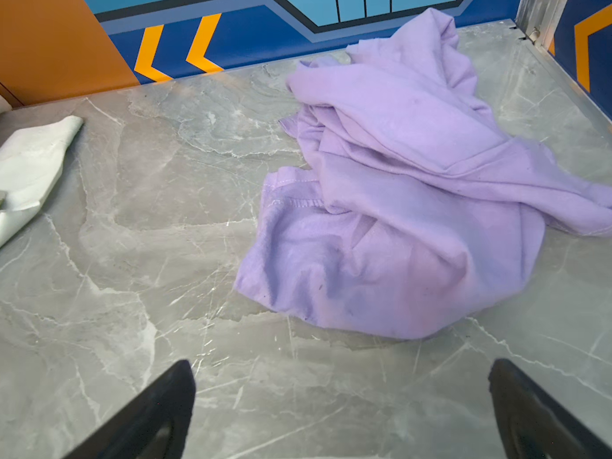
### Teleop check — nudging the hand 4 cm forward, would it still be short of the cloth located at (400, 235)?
Yes

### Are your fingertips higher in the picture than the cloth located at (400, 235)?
No

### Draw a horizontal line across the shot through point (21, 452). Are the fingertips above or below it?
Above

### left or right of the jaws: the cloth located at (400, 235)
Right

